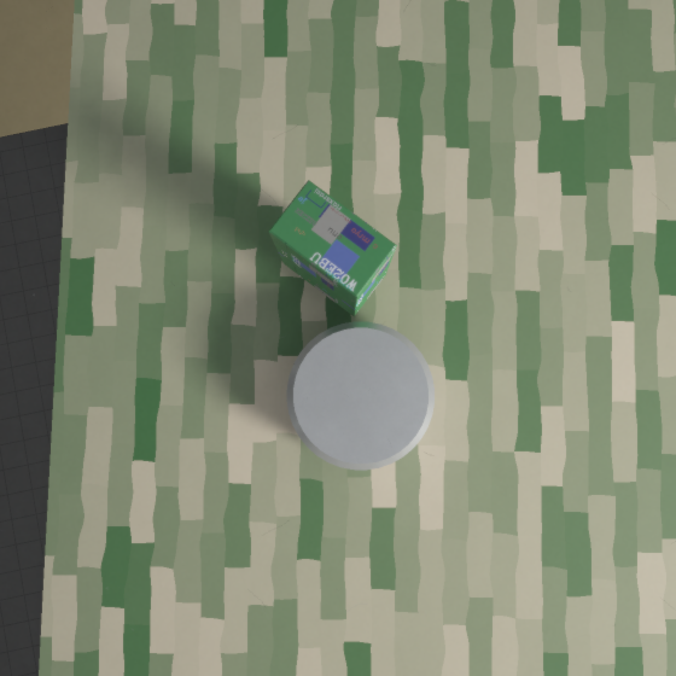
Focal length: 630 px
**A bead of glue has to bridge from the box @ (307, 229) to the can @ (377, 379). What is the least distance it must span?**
6mm

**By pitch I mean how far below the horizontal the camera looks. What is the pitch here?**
85°

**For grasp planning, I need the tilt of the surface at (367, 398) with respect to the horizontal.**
0°

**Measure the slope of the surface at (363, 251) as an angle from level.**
0°

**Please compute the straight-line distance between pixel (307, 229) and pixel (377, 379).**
97mm

